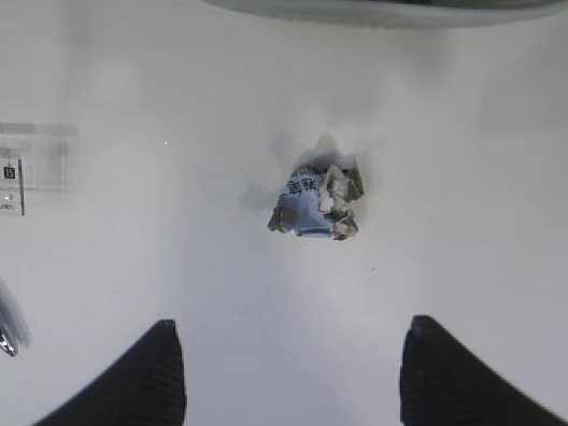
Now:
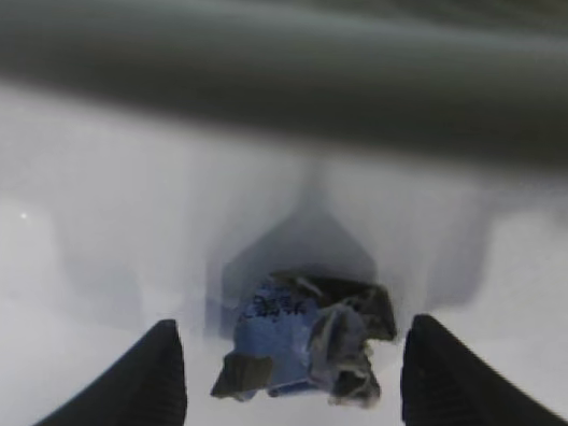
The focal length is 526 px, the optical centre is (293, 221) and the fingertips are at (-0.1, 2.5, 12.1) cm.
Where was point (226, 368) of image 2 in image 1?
[275, 214]
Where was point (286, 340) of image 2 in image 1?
[306, 206]
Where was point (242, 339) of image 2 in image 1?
[282, 204]
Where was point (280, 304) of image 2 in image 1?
[302, 185]
